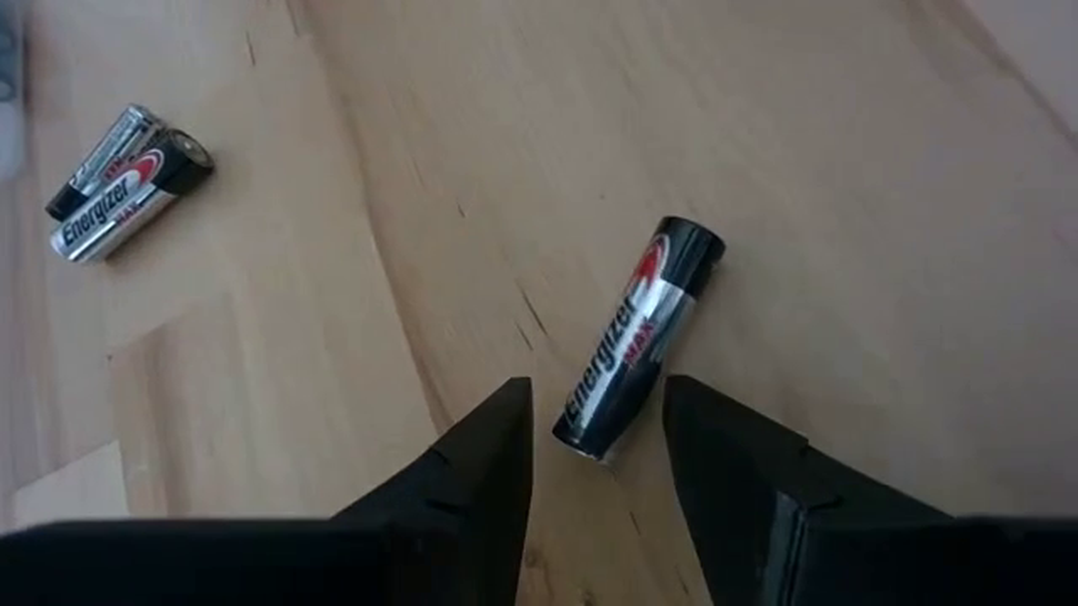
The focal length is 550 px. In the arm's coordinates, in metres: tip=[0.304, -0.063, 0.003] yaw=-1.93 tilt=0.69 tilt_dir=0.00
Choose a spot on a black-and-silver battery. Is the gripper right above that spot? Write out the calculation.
Black-and-silver battery: pixel (686, 249)
Spot straight below the gripper: (593, 402)
Offset right in the picture ≈ 0.020 m
Offset up in the picture ≈ 0.028 m
Picture right, in the arm's axes = (cos(yaw), sin(yaw)) = (cos(-1.93), sin(-1.93)) = (-0.352, -0.936)
Picture up, in the arm's axes = (-sin(yaw), cos(yaw)) = (0.936, -0.352)
Move = offset right × picture right + offset up × picture up = 0.020 × (-0.352, -0.936) + 0.028 × (0.936, -0.352) = (0.019, -0.029) m
Target = tip + move = (0.304, -0.063) + (0.019, -0.029) = (0.323, -0.092) m
Distance to move = √(0.019² + (-0.029)²) = 0.035 m
Lined up (within 0.02 m)? 0.035 ≥ 0.02, so no
